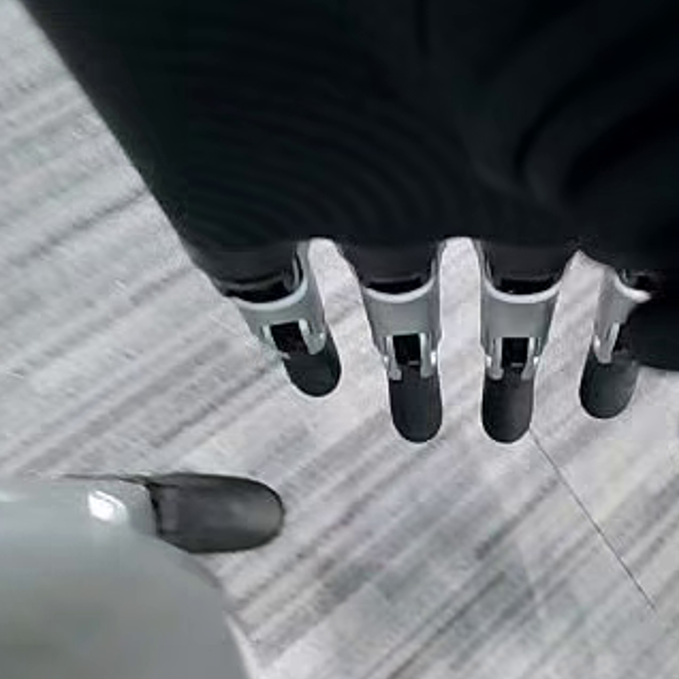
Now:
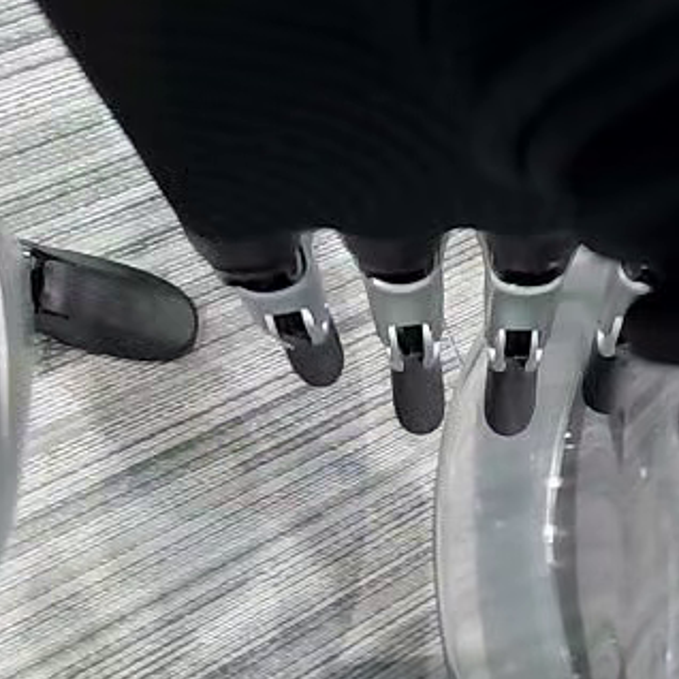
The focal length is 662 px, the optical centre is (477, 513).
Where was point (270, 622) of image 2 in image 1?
out of view
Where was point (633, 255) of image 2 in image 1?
on the gripper
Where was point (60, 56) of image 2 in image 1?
[262, 384]
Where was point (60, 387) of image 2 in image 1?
[306, 645]
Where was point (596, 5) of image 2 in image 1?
on the gripper
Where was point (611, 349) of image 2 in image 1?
on the gripper
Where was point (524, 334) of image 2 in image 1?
on the gripper
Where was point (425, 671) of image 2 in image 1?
out of view
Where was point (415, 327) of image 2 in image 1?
on the gripper
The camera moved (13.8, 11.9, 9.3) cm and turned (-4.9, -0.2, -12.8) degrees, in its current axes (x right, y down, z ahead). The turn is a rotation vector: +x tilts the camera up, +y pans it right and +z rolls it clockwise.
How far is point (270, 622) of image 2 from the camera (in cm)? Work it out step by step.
Same point in image 1: out of view, so can't triangulate
Depth by eye ≈ 54.8 cm
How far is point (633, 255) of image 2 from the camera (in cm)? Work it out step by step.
Same point in image 1: it moves with the camera, so can't triangulate
Depth by eye ≈ 6.3 cm
